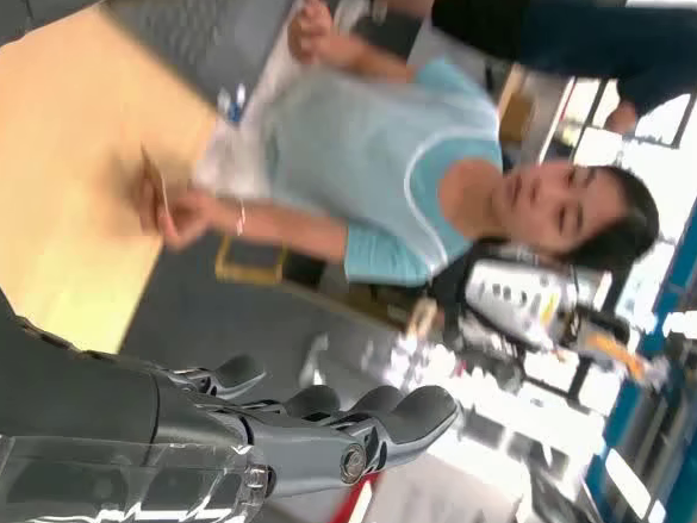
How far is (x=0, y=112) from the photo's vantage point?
0.411 m

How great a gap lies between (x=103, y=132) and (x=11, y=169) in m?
0.104

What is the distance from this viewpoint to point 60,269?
549mm

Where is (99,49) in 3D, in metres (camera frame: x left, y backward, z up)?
(0.236, -0.470, 0.201)

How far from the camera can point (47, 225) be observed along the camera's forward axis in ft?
1.666

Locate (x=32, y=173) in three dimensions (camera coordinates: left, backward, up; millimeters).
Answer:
(299, -466, 84)

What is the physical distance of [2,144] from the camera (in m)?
0.426

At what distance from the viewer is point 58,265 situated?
546 mm

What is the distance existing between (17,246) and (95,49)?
0.675ft

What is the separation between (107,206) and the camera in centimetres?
57.5

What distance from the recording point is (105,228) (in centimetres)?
58.8

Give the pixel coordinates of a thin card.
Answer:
(154, 186)

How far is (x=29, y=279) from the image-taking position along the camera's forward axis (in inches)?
20.33

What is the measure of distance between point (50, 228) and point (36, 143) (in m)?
0.097
